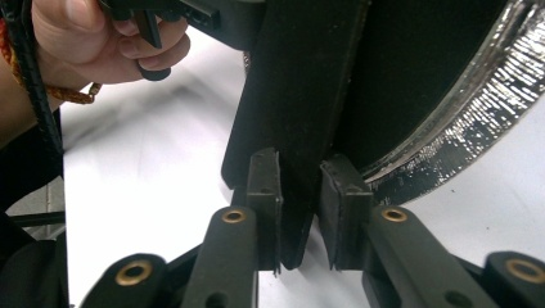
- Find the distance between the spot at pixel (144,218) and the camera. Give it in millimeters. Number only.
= 169
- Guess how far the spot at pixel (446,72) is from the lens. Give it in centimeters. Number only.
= 8.4
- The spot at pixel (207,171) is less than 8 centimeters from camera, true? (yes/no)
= no
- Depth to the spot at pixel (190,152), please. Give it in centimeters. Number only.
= 19.3
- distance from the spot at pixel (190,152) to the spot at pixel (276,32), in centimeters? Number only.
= 12.1
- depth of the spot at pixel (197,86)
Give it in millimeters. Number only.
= 248
